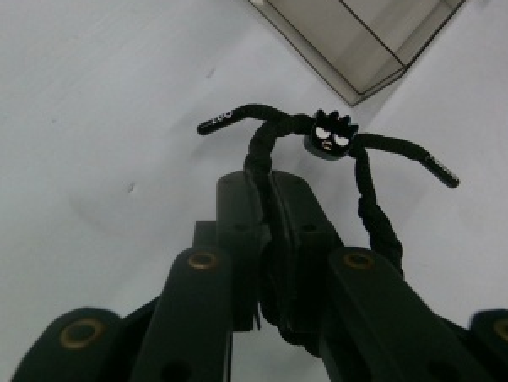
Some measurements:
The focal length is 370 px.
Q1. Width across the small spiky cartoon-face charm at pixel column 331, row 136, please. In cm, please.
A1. 1.2 centimeters

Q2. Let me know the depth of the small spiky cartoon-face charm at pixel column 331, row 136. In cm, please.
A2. 10.6 centimeters

